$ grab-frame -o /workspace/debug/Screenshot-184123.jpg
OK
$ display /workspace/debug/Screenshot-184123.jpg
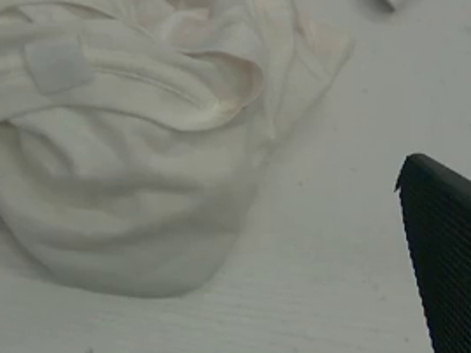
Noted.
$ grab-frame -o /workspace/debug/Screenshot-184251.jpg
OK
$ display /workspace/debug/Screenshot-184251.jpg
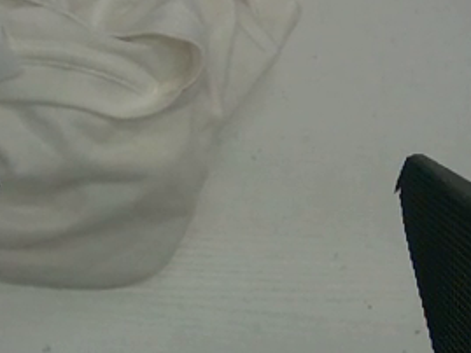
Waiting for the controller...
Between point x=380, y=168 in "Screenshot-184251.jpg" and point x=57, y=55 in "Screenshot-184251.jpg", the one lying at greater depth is point x=380, y=168 in "Screenshot-184251.jpg".
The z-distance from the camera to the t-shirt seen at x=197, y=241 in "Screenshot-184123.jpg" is 0.384 metres.
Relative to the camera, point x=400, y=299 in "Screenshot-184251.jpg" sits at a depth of 0.437 metres.
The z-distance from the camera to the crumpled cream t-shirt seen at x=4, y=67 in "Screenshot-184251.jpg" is 0.310 metres.
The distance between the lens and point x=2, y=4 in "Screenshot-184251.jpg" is 0.311 metres.
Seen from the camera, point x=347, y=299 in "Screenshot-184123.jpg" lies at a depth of 0.433 metres.
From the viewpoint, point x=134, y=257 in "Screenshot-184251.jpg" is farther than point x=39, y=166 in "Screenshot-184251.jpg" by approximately 0.056 metres.
